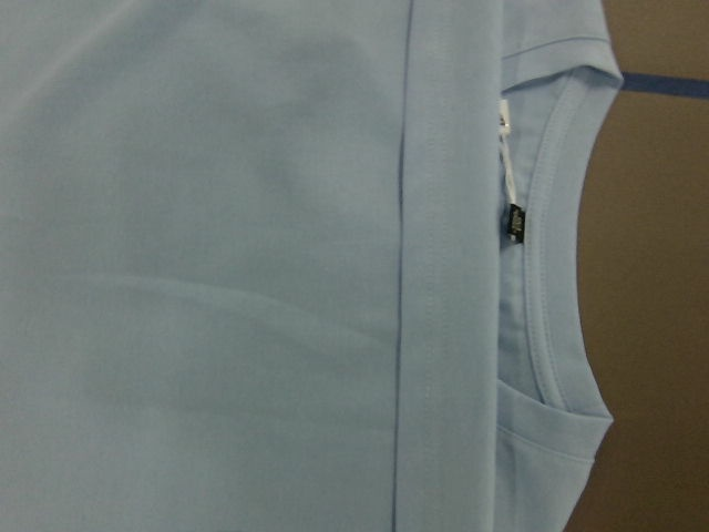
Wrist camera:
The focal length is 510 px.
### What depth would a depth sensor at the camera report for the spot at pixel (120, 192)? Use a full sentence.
In this image, the depth of the spot at pixel (120, 192) is roughly 0.237m.

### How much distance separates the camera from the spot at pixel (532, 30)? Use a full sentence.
The distance from the camera to the spot at pixel (532, 30) is 0.250m.

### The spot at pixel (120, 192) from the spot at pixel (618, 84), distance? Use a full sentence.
distance from the spot at pixel (120, 192) to the spot at pixel (618, 84) is roughly 0.242m

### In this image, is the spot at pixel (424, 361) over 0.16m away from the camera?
Yes

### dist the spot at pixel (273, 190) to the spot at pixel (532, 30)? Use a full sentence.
The distance separating the spot at pixel (273, 190) and the spot at pixel (532, 30) is roughly 0.148m.

